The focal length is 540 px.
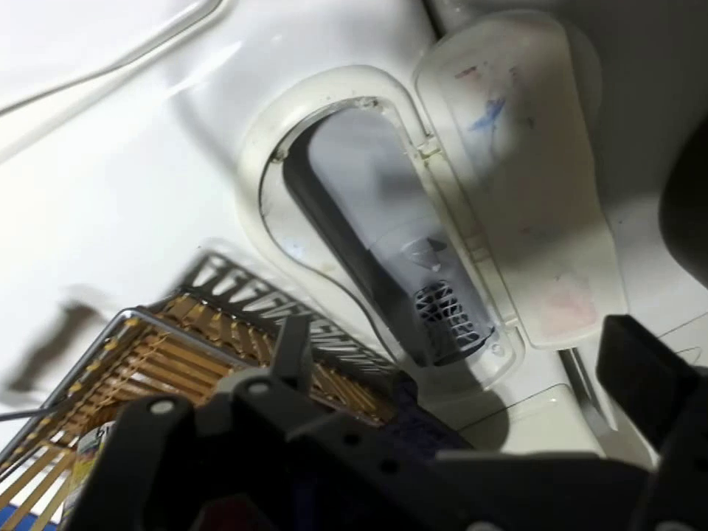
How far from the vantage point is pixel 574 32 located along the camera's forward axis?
1.035 feet

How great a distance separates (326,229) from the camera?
37.4 cm

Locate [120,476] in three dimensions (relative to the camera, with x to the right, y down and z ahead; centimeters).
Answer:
(-3.9, 3.5, 8.9)

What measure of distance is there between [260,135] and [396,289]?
167mm

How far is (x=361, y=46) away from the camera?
31.2 cm

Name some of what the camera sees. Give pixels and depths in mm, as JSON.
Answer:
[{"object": "small rounded white lid", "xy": [522, 198], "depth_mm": 377}]

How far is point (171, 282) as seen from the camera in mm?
383

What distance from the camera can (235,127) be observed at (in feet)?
1.07

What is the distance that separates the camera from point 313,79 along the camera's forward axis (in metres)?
0.31

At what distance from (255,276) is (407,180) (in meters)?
0.13

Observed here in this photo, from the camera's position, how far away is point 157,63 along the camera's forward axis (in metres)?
0.30

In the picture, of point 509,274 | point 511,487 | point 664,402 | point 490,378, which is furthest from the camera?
point 490,378

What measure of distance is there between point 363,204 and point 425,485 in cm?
30.3

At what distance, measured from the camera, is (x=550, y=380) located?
536mm

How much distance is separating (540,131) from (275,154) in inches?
6.61

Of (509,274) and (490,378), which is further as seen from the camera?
(490,378)

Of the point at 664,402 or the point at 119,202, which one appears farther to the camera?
the point at 119,202

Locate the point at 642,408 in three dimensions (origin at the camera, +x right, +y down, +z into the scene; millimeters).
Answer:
(73, 36, 137)
